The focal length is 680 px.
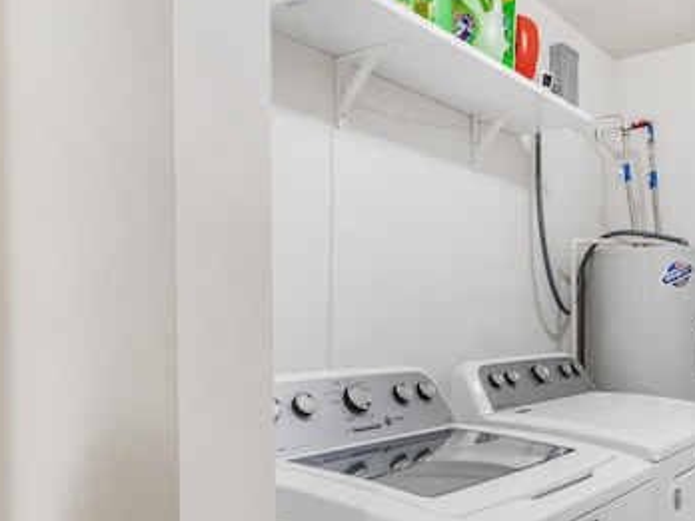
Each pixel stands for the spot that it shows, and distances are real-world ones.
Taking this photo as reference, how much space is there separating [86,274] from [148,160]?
165 mm

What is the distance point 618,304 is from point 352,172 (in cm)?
126

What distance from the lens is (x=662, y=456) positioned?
143cm

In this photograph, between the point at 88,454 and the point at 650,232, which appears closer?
the point at 88,454

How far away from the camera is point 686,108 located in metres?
2.92

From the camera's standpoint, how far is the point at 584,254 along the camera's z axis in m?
2.84

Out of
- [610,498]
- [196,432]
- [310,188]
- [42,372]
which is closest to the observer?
[196,432]

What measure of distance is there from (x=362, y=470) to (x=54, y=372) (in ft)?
2.05

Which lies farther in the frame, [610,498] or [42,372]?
[610,498]

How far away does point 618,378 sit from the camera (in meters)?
2.50

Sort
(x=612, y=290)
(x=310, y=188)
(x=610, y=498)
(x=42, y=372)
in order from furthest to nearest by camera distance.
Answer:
(x=612, y=290) > (x=310, y=188) > (x=610, y=498) > (x=42, y=372)

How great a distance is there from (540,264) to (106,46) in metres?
2.12

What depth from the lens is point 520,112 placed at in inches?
87.5

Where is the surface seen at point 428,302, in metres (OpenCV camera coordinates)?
(0.26, 0.13, 2.12)

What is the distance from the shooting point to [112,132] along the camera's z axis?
30.4 inches

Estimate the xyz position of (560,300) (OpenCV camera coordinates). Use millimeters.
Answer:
(874, 163, 2710)

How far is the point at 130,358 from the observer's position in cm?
74

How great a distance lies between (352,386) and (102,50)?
39.8 inches

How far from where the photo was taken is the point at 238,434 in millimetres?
726

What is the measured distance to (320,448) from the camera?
1.46 m

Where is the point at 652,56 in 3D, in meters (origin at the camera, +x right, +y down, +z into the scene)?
(1.40, -0.94, 3.04)

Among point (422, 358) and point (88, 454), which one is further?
point (422, 358)

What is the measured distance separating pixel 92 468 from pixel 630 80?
9.91 feet
